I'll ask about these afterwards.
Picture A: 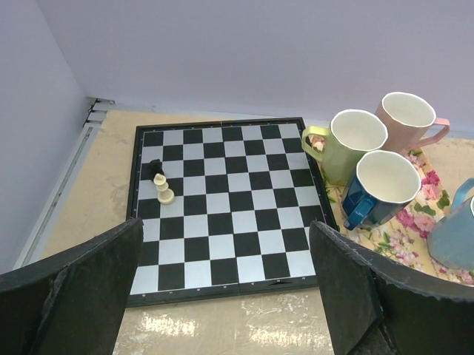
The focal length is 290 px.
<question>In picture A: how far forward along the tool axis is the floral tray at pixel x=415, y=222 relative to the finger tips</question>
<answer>17.6 cm</answer>
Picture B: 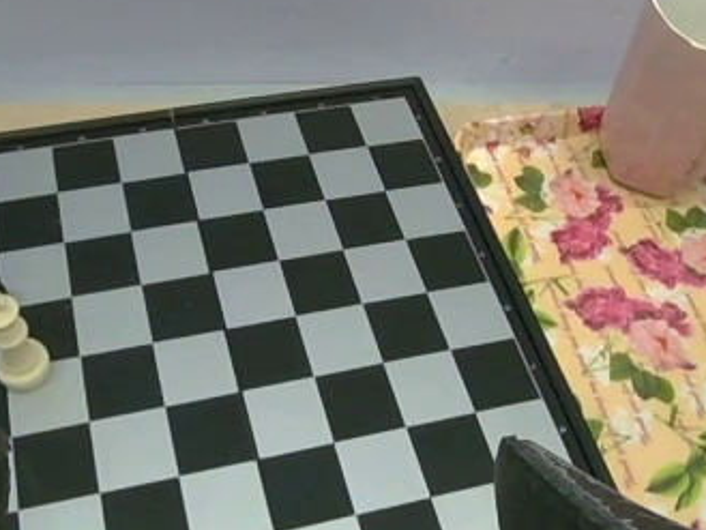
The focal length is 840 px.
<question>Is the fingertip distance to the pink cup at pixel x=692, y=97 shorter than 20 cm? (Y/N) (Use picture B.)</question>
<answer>N</answer>
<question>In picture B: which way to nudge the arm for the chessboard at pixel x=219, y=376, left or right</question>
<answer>Left</answer>
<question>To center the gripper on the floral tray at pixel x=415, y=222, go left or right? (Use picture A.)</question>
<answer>Right</answer>
